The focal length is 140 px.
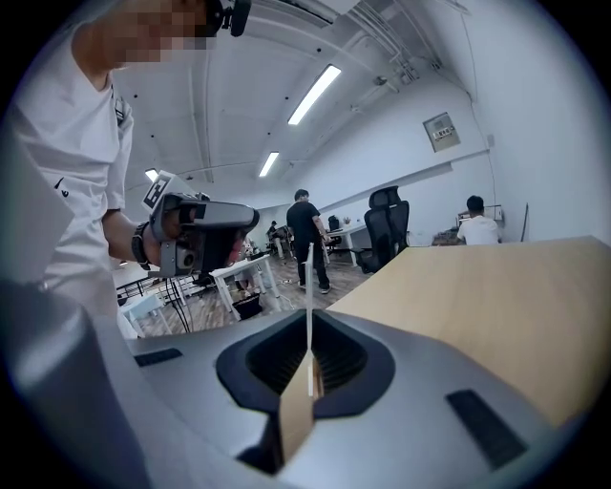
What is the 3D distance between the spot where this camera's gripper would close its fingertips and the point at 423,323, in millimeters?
325

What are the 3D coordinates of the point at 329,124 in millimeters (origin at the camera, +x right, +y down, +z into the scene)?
(475, -2737, 2800)

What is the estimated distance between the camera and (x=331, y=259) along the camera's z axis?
380.4cm

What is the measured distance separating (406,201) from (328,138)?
309.0cm

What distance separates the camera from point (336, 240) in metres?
4.132

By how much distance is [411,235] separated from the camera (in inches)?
97.83

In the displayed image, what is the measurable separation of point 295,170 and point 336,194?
211.0cm

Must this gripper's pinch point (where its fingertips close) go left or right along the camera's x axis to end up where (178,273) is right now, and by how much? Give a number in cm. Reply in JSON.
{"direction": "left", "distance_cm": 17.9}

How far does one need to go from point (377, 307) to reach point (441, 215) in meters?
2.644

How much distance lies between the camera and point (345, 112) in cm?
233.9

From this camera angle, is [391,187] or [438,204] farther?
[438,204]

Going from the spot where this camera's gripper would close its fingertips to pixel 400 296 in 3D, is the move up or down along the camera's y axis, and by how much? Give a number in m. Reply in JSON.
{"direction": "down", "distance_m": 0.110}

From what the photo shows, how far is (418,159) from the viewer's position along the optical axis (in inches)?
74.49

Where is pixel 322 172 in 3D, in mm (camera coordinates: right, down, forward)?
(364, -1982, 3859)

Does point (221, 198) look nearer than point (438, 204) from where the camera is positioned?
No

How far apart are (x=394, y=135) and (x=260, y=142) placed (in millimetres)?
3095

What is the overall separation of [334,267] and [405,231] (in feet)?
6.527

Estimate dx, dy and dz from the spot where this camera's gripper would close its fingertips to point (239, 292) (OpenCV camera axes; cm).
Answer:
(-146.3, 101.0, 264.4)

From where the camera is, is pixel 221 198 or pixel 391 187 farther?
pixel 221 198

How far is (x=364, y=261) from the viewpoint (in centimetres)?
146.5

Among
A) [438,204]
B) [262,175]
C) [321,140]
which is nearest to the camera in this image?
[438,204]

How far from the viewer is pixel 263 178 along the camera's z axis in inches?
197.28

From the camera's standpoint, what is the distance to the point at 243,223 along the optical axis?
16.2 centimetres

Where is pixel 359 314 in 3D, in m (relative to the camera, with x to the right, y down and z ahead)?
(0.138, 0.201, 0.363)

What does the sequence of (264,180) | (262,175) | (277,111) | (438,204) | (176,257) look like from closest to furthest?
(176,257) < (438,204) < (277,111) < (262,175) < (264,180)

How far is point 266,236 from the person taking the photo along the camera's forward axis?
5650 mm

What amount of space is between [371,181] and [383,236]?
2.100 metres
